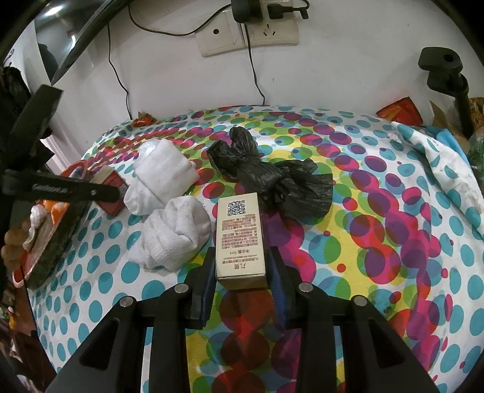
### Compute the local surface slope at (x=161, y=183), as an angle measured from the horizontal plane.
63 degrees

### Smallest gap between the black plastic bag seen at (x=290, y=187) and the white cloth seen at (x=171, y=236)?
3.3 cm

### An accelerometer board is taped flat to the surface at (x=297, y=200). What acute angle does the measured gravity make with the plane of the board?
75 degrees

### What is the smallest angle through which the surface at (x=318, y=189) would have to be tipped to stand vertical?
74 degrees

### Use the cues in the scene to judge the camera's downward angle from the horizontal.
46 degrees

